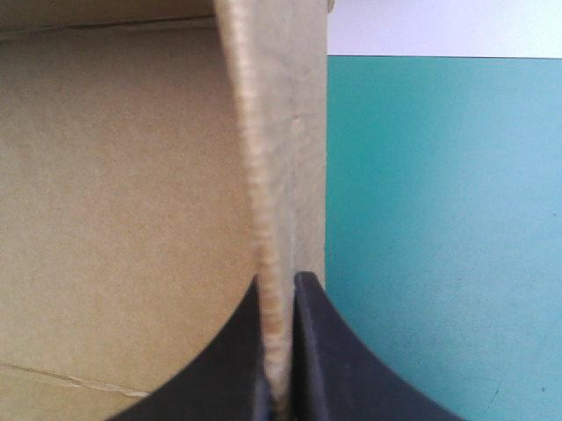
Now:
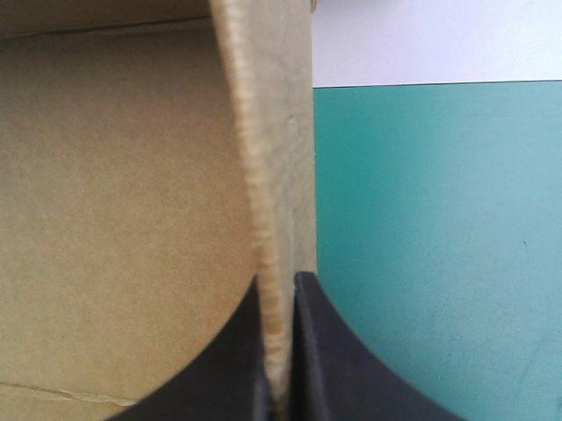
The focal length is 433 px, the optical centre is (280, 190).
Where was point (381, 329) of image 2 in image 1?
[409, 287]
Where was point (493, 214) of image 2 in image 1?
[527, 185]
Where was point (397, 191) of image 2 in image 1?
[432, 159]
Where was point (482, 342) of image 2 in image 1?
[508, 304]
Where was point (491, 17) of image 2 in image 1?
out of view
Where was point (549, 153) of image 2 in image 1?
out of view
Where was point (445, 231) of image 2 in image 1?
[478, 199]
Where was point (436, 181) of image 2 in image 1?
[473, 151]
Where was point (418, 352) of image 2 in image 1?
[444, 309]
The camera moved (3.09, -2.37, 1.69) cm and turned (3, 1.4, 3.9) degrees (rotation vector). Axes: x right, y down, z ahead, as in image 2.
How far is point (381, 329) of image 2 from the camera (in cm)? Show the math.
Match in image 1: (409, 287)
Lens distortion: small
With the camera's turn undone = (409, 287) rotated by (-3, -1.4, -3.9) degrees = (406, 302)
Disparity in y = 302 - 329 = -27 px
Pixels from centre = 302 - 190 = 112 px
Depth = (focal length * move down - pixels from centre * move ahead) / disparity = (433 * (-2.37) - 112 * 1.69) / (-27) = (-1026.21 - 189.28) / (-27) = -1215.49 / (-27) = 45.0 cm
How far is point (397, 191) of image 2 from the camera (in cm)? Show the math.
Match in image 1: (432, 159)
Lens distortion: small
With the camera's turn undone = (432, 159) rotated by (-3, -1.4, -3.9) degrees = (418, 172)
Disparity in x = 418 - 397 = 21 px
Pixels from centre = 418 - 280 = 138 px
Depth = (focal length * move right - pixels from centre * move ahead) / disparity = (433 * 3.09 - 138 * 1.69) / 21 = (1337.97 - 233.22) / 21 = 1104.75 / 21 = 52.6 cm
